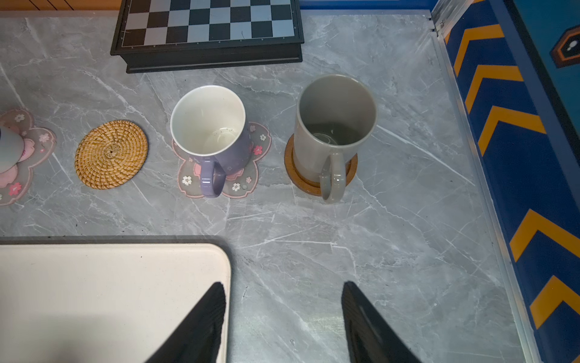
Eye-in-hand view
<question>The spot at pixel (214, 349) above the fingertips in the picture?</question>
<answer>No.</answer>
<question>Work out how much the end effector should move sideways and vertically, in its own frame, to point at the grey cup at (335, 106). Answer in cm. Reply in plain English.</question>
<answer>The sideways and vertical offset from the gripper's axis to the grey cup at (335, 106) is 6.7 cm right and 4.6 cm up.</answer>
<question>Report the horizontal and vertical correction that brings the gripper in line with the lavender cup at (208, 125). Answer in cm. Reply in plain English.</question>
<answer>Go 10.4 cm left and 1.5 cm up.</answer>
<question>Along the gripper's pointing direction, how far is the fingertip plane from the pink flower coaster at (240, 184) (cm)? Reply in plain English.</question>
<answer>20.4 cm along the approach axis.</answer>
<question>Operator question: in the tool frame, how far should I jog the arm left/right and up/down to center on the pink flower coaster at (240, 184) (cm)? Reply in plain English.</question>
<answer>It's 6.0 cm left and 6.0 cm down in the gripper's frame.</answer>
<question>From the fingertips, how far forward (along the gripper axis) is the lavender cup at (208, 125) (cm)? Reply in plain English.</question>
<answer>About 23.5 cm.</answer>
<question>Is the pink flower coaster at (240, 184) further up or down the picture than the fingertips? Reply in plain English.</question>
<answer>In the picture, the pink flower coaster at (240, 184) appears further up.</answer>
